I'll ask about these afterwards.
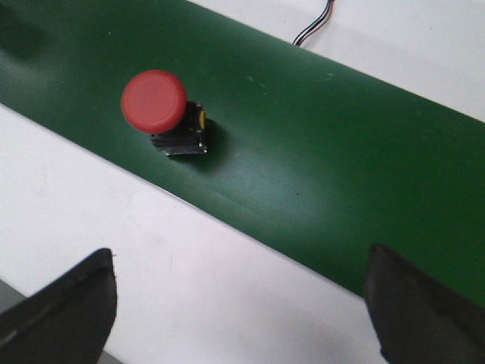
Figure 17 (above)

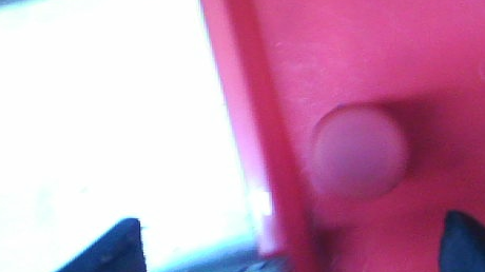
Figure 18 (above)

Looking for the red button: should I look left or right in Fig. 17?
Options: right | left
left
